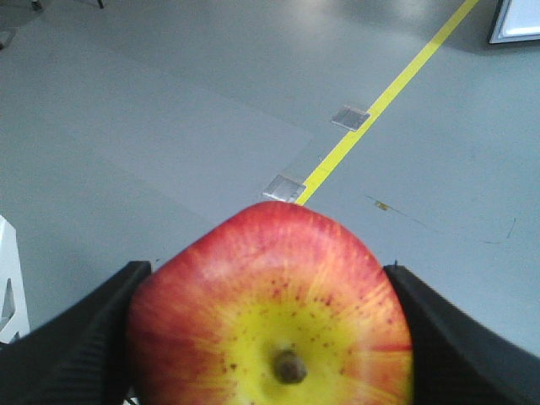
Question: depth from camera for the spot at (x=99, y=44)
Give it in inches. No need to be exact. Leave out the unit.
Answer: 90

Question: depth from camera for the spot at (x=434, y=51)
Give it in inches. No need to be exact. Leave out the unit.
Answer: 75

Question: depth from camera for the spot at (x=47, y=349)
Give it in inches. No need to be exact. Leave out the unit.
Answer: 3

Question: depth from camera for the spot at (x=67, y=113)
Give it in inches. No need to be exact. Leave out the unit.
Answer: 75

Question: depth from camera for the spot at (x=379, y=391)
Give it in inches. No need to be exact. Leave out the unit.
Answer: 4

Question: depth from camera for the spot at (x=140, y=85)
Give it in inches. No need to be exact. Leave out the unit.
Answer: 79

